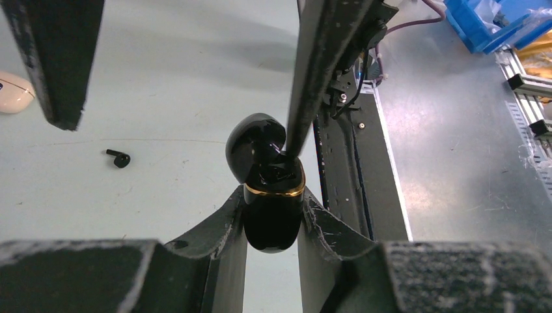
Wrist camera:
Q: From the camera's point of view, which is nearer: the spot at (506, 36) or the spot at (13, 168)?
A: The spot at (13, 168)
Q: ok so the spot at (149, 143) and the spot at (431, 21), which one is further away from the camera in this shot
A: The spot at (431, 21)
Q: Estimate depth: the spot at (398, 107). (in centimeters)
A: Around 50.3 centimeters
